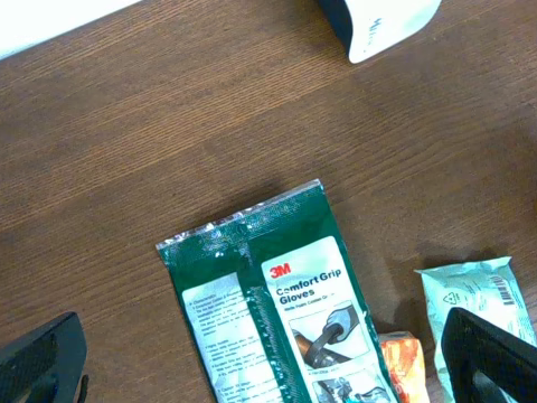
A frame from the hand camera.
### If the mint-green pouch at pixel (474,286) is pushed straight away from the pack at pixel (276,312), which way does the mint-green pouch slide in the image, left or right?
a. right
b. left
a

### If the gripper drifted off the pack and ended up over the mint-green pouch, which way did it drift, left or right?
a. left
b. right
b

